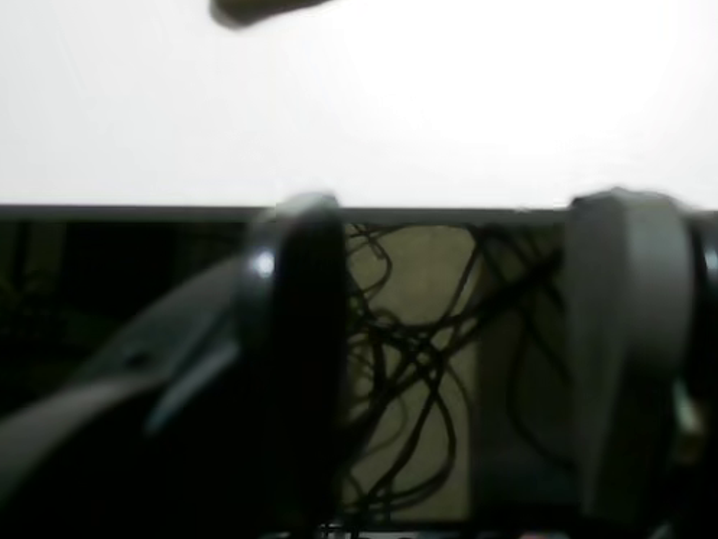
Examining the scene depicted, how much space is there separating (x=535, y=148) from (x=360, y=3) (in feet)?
0.145

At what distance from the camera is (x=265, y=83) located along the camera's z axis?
0.152 meters

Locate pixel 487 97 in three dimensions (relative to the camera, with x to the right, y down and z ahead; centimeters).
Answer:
(2.4, -3.1, 14.1)

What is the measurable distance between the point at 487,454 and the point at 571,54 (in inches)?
29.68

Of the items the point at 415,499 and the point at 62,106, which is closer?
the point at 62,106

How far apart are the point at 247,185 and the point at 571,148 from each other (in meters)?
0.059

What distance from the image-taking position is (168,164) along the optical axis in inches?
6.00

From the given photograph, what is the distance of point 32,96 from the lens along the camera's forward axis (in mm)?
163

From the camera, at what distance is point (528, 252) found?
34.80 inches

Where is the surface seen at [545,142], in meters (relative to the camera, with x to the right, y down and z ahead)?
(0.033, -0.022, 0.136)

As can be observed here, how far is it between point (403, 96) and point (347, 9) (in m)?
0.021

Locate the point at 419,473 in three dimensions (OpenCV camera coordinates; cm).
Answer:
(7.0, 22.4, 85.6)

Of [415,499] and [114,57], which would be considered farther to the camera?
[415,499]

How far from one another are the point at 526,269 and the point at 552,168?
76.3 centimetres

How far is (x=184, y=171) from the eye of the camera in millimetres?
151

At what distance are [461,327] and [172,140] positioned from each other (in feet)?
2.476

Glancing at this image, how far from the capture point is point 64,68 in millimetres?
163

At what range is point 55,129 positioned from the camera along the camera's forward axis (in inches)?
6.29

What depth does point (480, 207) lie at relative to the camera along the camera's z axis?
0.448ft

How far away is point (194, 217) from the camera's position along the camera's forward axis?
153mm
